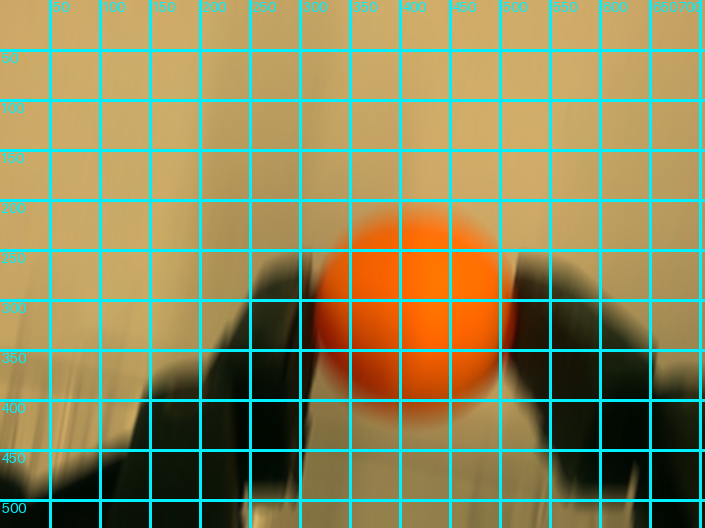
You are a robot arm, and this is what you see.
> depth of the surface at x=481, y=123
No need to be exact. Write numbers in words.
ten inches
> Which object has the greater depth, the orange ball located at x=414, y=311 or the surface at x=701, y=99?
the surface at x=701, y=99
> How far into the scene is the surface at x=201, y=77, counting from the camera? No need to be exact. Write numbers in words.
eleven inches
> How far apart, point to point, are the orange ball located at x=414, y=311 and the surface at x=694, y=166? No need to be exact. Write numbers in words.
nine inches
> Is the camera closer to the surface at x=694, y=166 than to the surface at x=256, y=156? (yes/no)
yes
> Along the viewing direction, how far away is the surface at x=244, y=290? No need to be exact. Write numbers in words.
eleven inches
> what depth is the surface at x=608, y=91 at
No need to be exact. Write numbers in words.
ten inches
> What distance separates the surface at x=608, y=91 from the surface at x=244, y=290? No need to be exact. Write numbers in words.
eight inches
